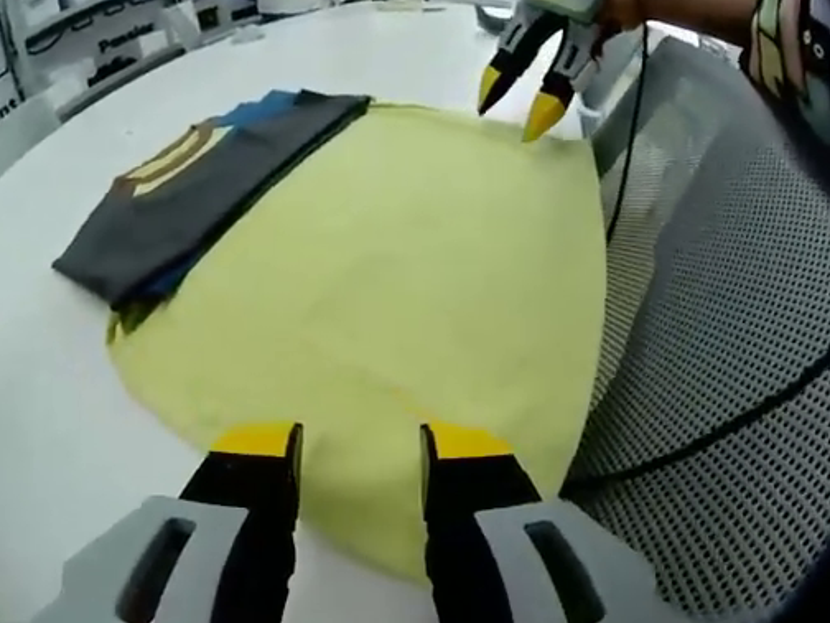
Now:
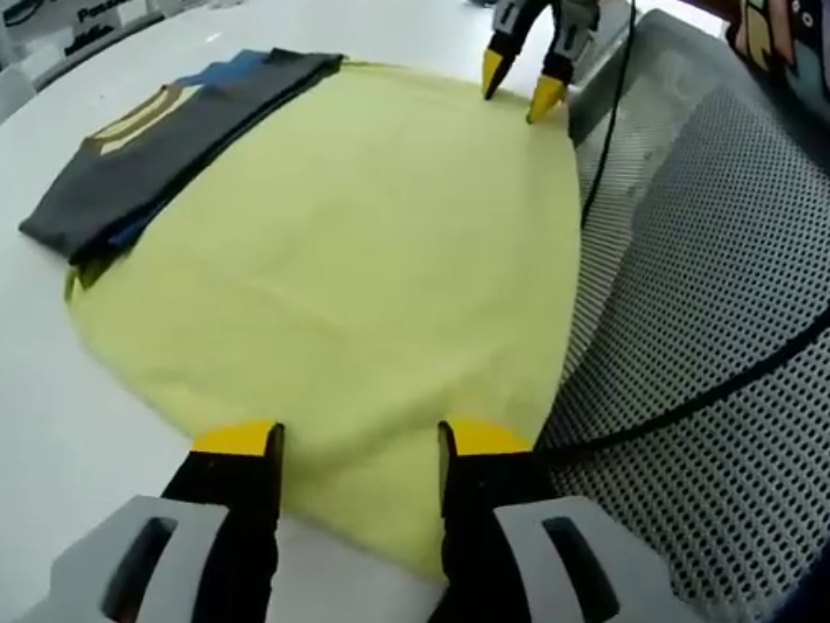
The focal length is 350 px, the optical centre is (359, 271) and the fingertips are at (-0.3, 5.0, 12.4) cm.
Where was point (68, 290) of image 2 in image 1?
[109, 335]
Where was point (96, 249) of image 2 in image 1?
[137, 296]
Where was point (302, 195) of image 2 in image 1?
[342, 245]
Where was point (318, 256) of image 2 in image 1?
[360, 307]
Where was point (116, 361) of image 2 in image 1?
[159, 407]
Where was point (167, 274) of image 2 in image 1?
[211, 323]
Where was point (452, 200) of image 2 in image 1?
[485, 247]
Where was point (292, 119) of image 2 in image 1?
[326, 164]
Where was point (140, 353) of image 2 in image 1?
[184, 399]
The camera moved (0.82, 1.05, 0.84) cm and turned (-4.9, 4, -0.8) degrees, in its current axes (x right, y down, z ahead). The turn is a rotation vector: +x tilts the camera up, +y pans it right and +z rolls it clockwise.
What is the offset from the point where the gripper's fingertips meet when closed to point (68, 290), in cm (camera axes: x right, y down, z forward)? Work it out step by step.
Match in image 1: (109, 335)
Lens distortion: too large to triangulate
Depth ≈ 15.2 cm
Right of the camera ≈ -17.1 cm
Down from the camera ≈ 1.2 cm
Offset = (right, down, depth) − fingertips = (-17.1, 1.2, 15.2) − (-0.3, 5.0, 12.4) = (-16.8, -3.8, 2.8) cm
Is that point where the fingertips would close? no
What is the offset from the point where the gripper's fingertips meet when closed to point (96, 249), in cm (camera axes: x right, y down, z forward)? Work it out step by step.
Match in image 1: (137, 296)
Lens distortion: too large to triangulate
Depth ≈ 16.4 cm
Right of the camera ≈ -15.6 cm
Down from the camera ≈ -1.3 cm
Offset = (right, down, depth) − fingertips = (-15.6, -1.3, 16.4) − (-0.3, 5.0, 12.4) = (-15.3, -6.3, 4.0) cm
Is that point where the fingertips would close? no
